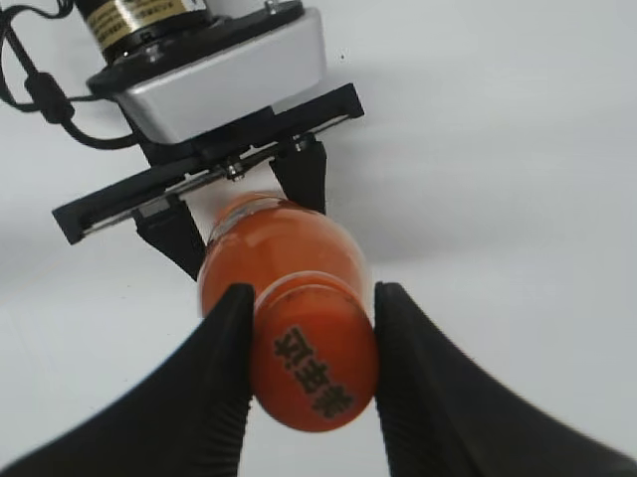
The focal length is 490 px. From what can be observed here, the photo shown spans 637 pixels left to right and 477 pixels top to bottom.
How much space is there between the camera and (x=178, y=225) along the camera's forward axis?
23.8 centimetres

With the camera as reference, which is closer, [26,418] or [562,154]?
[26,418]

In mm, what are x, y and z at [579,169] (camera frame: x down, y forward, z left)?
(-38, 370, -195)

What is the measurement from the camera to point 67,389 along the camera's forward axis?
0.32 metres

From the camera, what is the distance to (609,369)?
389 millimetres

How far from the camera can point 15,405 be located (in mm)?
320

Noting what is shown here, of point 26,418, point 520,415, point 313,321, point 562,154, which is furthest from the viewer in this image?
point 562,154

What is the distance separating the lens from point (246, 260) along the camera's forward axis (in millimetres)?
147

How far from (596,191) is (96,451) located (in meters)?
0.40

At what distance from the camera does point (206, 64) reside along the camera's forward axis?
0.16 metres

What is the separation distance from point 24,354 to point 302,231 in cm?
26.1

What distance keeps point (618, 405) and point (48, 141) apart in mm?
463

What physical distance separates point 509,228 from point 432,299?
7.9cm

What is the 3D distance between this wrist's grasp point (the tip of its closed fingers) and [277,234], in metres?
0.04

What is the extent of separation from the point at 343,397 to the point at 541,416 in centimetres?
4.4

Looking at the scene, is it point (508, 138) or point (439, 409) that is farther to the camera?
point (508, 138)

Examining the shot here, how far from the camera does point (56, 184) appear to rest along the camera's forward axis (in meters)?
0.31

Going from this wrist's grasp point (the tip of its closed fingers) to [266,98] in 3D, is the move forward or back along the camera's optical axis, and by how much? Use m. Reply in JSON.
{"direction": "forward", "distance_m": 0.049}

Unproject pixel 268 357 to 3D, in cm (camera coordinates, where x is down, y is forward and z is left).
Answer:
(2.9, 10.3, 1.1)

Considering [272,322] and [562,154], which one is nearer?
[272,322]

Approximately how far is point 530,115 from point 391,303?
0.31 m

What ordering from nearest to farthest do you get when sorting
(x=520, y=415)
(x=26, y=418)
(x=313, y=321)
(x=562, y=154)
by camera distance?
1. (x=520, y=415)
2. (x=313, y=321)
3. (x=26, y=418)
4. (x=562, y=154)

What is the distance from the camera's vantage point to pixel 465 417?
0.07 m

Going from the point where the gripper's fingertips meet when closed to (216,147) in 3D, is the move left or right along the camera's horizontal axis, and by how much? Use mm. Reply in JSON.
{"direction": "left", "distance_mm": 44}

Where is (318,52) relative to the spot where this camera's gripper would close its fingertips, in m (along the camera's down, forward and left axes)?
(-0.085, 0.052, 0.000)

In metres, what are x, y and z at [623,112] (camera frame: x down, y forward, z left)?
(-0.081, 0.372, -0.228)

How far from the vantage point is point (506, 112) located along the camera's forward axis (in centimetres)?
35.8
